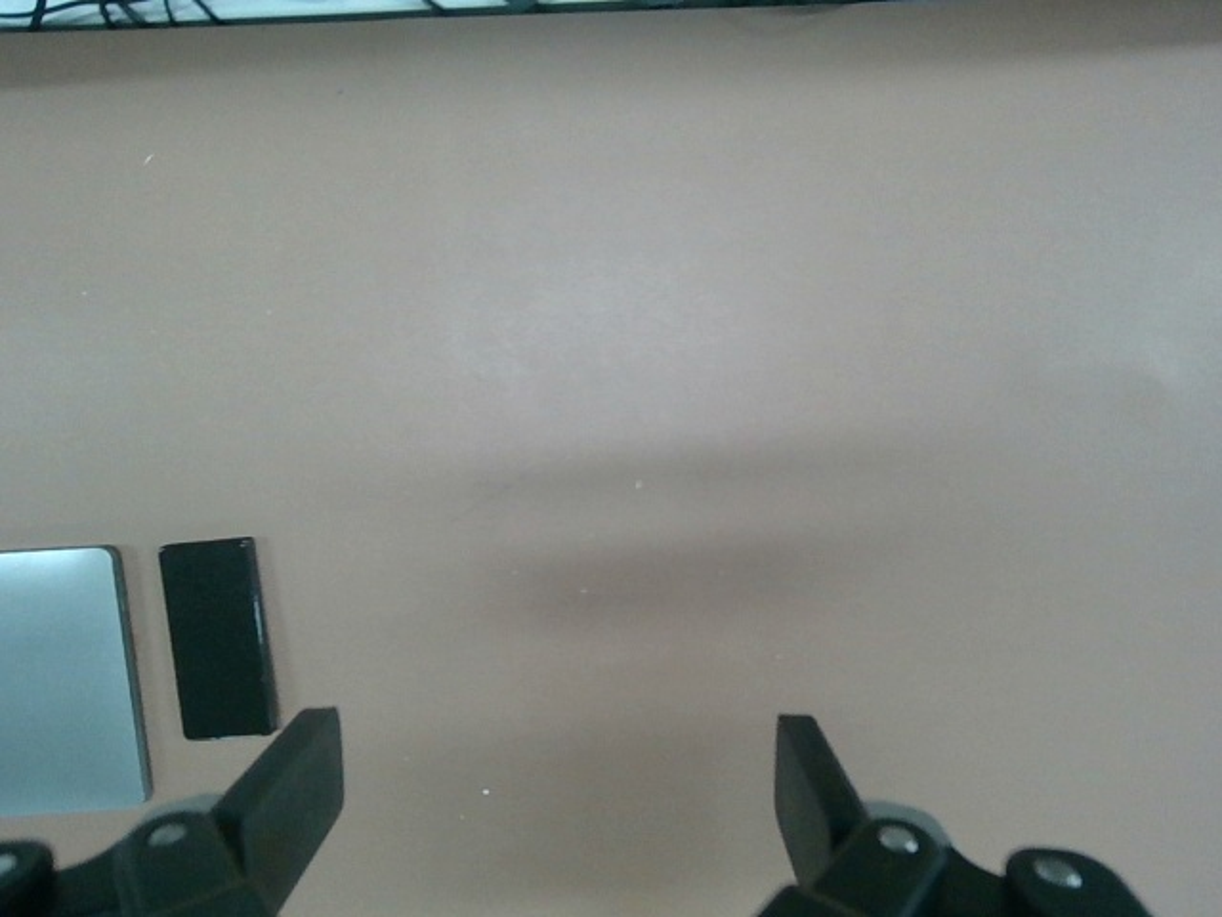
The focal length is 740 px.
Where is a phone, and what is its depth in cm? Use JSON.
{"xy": [216, 637], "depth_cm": 57.3}
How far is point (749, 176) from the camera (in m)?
0.540
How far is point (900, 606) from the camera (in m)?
0.574
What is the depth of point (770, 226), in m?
0.544
